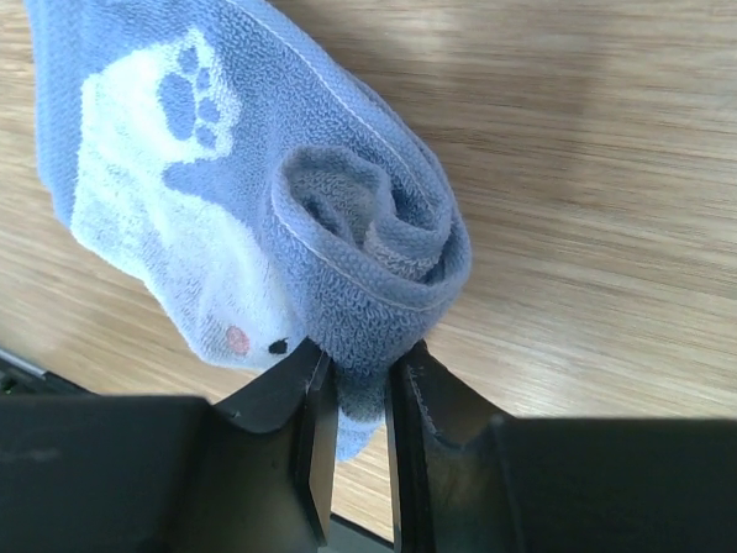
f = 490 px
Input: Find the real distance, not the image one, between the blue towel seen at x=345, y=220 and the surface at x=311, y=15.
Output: approx. 6.0 cm
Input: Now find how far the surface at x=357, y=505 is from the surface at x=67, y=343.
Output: approx. 23.7 cm
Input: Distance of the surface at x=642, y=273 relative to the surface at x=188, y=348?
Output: approx. 22.4 cm
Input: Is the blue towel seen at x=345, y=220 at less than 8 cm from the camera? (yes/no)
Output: no
